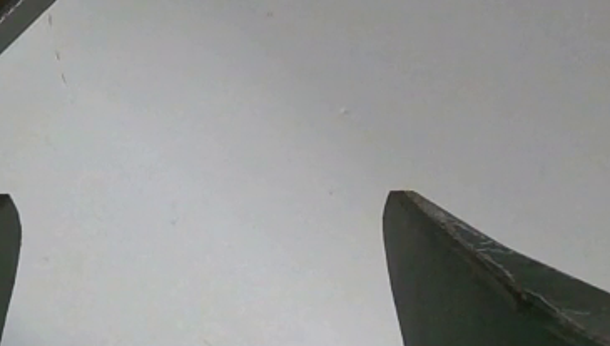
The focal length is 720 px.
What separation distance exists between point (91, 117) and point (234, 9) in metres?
0.080

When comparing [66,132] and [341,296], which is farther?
[341,296]

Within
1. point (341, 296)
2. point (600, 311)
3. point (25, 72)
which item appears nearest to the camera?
point (600, 311)

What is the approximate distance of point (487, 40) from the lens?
329mm

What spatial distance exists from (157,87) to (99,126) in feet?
0.102

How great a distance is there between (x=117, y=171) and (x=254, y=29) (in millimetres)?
87

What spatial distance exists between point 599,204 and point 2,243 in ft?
0.929

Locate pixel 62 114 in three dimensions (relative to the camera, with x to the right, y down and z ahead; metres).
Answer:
(-0.107, -0.026, 0.307)

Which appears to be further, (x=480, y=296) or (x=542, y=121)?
(x=542, y=121)

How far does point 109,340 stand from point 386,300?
12.6cm

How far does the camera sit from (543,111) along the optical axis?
1.104 ft

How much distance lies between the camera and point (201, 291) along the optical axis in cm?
32.5

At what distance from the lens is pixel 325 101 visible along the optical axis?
0.322 m

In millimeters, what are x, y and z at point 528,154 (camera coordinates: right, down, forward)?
(98, -9, 338)

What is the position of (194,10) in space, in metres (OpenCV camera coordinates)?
(-0.049, -0.071, 0.309)

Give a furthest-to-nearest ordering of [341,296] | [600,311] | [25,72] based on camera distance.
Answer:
[341,296] > [25,72] > [600,311]

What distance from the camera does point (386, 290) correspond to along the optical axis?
0.336 m

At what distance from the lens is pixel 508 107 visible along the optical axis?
33.4 cm

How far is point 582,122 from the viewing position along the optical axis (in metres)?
0.339

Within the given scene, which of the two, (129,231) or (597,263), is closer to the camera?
(129,231)

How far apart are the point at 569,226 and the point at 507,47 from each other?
3.36 inches

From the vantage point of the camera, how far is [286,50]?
0.317m

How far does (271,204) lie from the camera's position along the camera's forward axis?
12.77 inches
